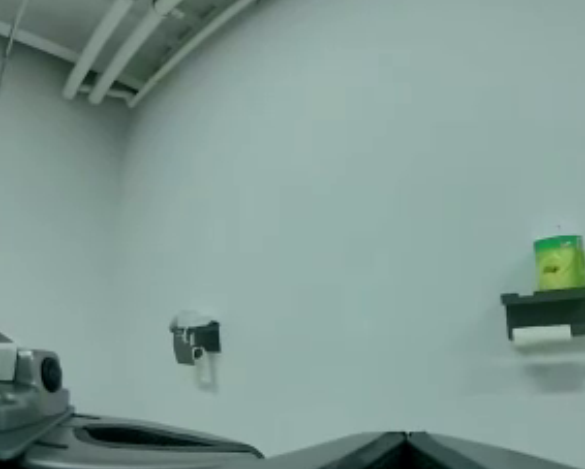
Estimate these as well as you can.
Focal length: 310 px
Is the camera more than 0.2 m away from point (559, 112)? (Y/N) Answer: Y
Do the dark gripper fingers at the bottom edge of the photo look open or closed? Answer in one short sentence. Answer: The gripper looks closed, with its dark fingertips meeting.
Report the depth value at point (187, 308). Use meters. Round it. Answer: From the lens, point (187, 308) is about 1.31 m away.
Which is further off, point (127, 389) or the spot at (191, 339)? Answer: Comparing how far point (127, 389) and the spot at (191, 339) are from the camera, the farther is point (127, 389).
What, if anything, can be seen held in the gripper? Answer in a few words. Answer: Nothing that can be seen.
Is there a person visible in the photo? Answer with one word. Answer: No
